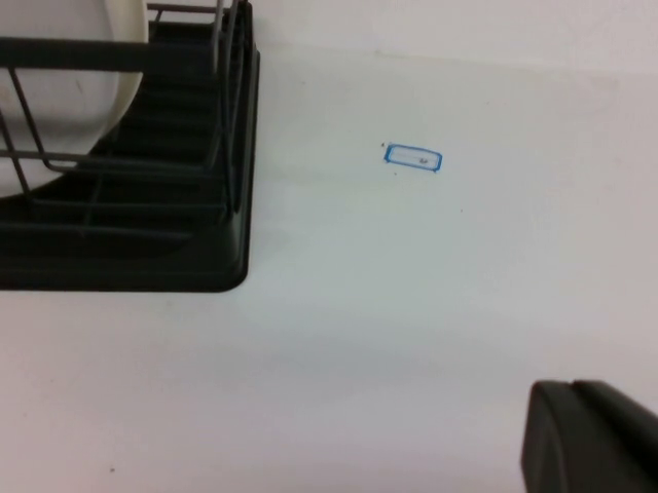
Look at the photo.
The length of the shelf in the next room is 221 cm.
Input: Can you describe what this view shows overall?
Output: A black wire rack holding pale, rounded dishware stands at the upper left of a mostly bare white surface. A small rectangle with a blue outline is on the surface to the right of the rack. A dark shape, probably part of the gripper, shows at the lower right corner.
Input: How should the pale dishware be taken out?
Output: Grip the rim gently and lift it clear.
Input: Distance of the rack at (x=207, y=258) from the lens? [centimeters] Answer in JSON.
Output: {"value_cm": 32.1}
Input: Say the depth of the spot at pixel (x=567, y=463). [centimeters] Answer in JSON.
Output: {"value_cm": 8.7}
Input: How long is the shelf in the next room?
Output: The shelf in the next room is 221 cm long.
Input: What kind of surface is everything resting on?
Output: Everything is on a plain white surface with a few small specks.
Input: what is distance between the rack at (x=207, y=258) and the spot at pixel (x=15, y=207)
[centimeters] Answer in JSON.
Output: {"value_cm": 10.1}
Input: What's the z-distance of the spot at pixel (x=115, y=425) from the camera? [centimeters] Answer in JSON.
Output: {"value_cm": 26.7}
